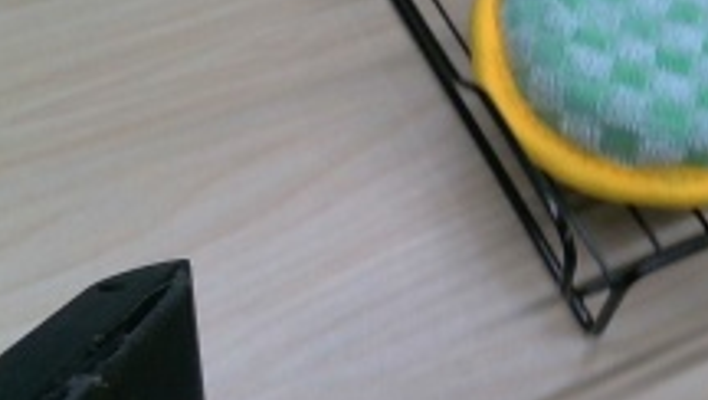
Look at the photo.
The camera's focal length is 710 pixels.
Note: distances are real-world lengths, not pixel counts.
The estimated distance from the spot at pixel (x=204, y=60) to the spot at pixel (x=267, y=218) is 8.0 centimeters.
The distance from the spot at pixel (x=293, y=398) to the spot at pixel (x=552, y=349) is 8.2 centimeters.
The actual distance between the spot at pixel (x=290, y=1) and the spot at pixel (x=362, y=240) is close to 12.2 centimeters.
The depth of the spot at pixel (x=290, y=1) is 31.2 centimeters.
The photo places the spot at pixel (x=552, y=349) at a depth of 21.7 centimeters.
Looking at the spot at pixel (x=293, y=398) and the spot at pixel (x=204, y=60), the one further back is the spot at pixel (x=204, y=60).
